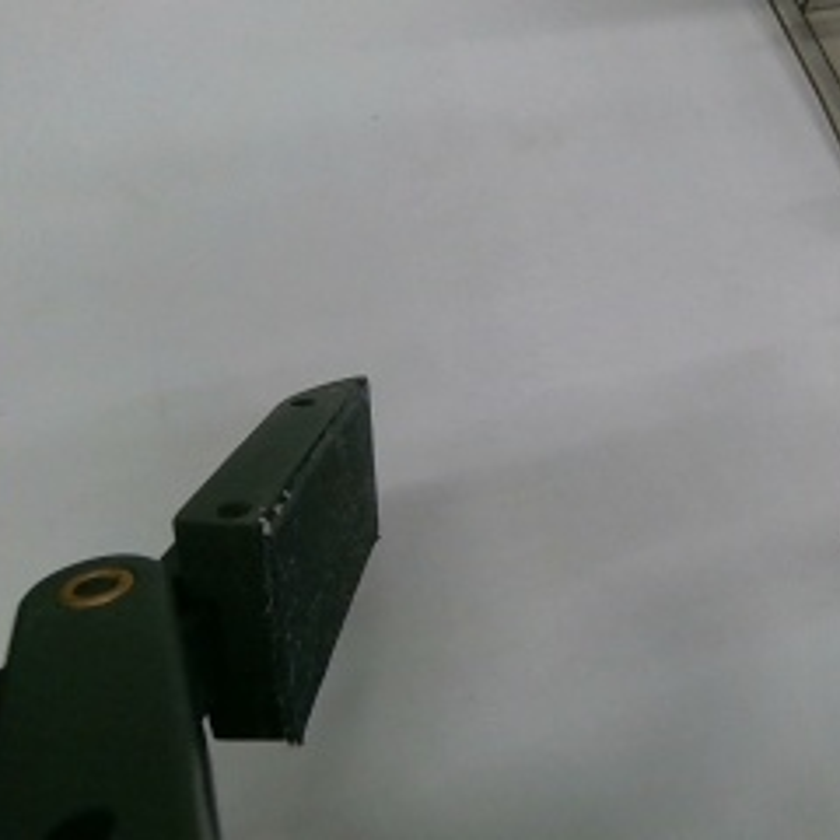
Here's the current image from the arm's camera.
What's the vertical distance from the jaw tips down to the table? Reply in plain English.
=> The tips are 1.7 cm up.
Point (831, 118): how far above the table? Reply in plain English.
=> Its height is 0.0 cm.
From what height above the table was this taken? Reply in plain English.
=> It's 12.2 cm up.
